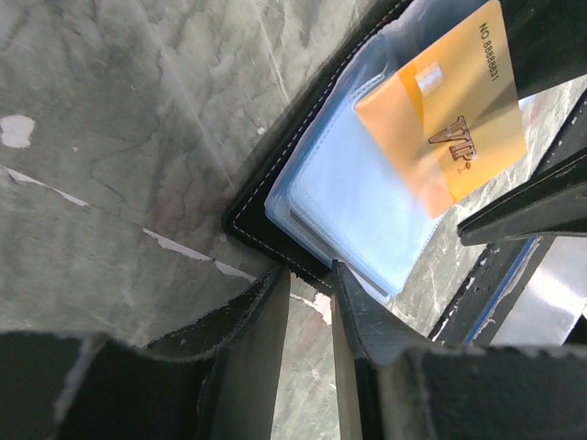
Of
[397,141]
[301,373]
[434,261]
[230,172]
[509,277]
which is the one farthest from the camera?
[509,277]

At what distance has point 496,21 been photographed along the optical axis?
0.391ft

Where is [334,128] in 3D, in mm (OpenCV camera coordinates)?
(13, -29, 127)

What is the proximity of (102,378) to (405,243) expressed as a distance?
6.00 inches

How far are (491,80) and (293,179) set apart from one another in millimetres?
80

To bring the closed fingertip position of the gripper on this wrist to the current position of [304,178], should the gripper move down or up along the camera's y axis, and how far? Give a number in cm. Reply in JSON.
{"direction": "up", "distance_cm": 3.2}

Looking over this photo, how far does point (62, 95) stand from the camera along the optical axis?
3.54 inches

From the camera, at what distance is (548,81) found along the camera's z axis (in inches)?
5.75

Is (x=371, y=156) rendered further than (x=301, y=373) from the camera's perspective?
No

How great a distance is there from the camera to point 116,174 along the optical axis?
0.103 meters

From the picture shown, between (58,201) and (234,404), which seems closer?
(234,404)

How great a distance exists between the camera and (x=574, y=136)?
289 millimetres

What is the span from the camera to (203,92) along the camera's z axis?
0.108 meters

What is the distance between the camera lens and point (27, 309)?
10.3cm

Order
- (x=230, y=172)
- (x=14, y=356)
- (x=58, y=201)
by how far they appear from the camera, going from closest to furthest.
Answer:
(x=14, y=356) → (x=58, y=201) → (x=230, y=172)

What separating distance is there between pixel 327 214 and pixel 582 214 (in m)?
0.082

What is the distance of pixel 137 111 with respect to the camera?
10.0cm

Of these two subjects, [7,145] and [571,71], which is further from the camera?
[571,71]

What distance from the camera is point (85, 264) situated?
10.8 cm

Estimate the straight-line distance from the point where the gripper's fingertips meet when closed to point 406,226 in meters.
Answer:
0.051

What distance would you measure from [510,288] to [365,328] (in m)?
0.295

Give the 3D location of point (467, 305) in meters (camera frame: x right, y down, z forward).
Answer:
(0.131, 0.064, 0.287)

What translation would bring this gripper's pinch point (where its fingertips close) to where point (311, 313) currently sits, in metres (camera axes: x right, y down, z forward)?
(0.003, 0.023, 0.027)

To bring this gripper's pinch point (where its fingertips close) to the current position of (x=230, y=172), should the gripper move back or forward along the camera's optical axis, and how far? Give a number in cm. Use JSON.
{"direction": "back", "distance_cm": 2.7}

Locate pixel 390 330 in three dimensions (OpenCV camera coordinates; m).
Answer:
(0.020, 0.023, 0.081)

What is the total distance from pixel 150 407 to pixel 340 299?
0.206 feet

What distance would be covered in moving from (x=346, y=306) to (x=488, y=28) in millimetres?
99
